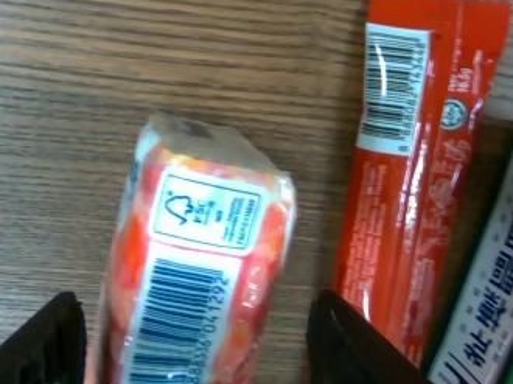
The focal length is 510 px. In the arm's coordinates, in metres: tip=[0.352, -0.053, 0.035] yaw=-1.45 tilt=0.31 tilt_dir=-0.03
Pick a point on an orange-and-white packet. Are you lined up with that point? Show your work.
Orange-and-white packet: at (199, 233)
Going straight down, the gripper lands at: (194, 319)
Offset right in the picture ~ 0.000 m
Offset up in the picture ~ 0.020 m
Picture right, in the arm's axes = (cos(yaw), sin(yaw)) = (cos(-1.45), sin(-1.45)) = (0.121, -0.993)
Picture up, in the arm's axes = (-sin(yaw), cos(yaw)) = (0.993, 0.121)
Move = offset right * picture right + offset up * picture up = 0.000 * (0.121, -0.993) + 0.020 * (0.993, 0.121) = (0.020, 0.002) m
Goal = tip + move = (0.352, -0.053) + (0.020, 0.002) = (0.372, -0.051) m
Distance to move = sqrt(0.020**2 + 0.002**2) = 0.02010 m
Lined up (within 0.02 m)? 0.02010 >= 0.02, so no
